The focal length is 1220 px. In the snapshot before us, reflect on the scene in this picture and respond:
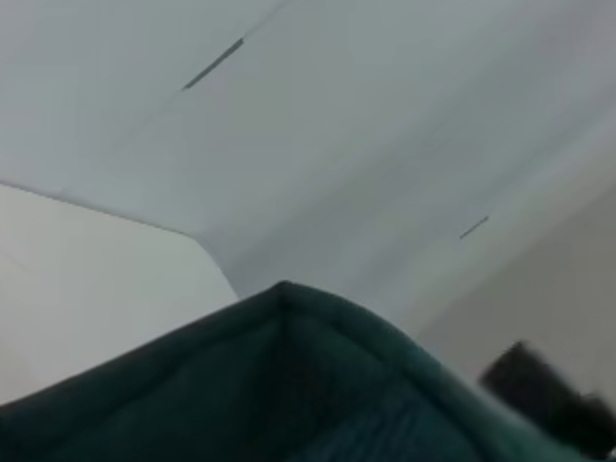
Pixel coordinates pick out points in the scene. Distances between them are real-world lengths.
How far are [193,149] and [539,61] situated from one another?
1.193ft

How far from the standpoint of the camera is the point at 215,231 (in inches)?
35.91

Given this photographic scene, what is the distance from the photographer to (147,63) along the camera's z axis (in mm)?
640

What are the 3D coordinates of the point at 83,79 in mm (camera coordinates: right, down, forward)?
(-115, -78, 617)

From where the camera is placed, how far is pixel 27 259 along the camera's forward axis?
2.077ft

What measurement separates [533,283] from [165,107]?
1.017 m

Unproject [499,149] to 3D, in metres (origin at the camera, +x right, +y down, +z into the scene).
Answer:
(0.181, -0.078, 1.157)

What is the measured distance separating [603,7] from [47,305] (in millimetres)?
558

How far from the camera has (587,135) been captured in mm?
1308

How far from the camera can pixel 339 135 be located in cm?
88.9

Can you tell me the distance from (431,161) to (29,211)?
18.55 inches

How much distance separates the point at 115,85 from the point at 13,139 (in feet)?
0.197

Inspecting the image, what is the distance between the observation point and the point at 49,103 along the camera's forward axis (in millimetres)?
618

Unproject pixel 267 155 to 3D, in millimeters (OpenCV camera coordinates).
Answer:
(-29, -53, 845)

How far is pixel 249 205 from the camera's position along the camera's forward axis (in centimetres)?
90.4

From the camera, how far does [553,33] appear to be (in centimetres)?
96.4

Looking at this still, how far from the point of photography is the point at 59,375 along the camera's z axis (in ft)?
1.907
